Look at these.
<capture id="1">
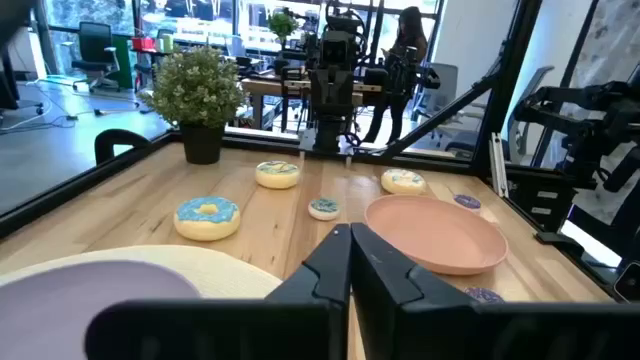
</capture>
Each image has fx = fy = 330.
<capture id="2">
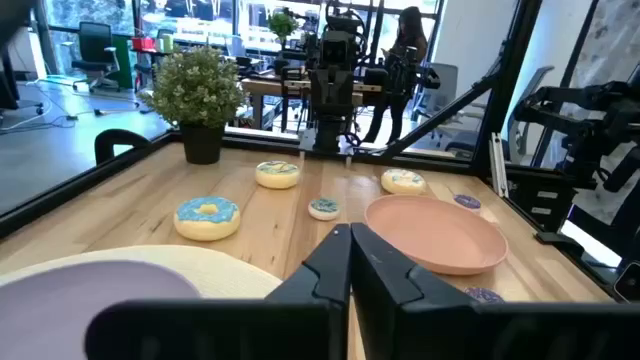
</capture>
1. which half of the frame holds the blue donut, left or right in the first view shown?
Left.
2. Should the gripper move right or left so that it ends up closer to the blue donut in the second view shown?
Left.
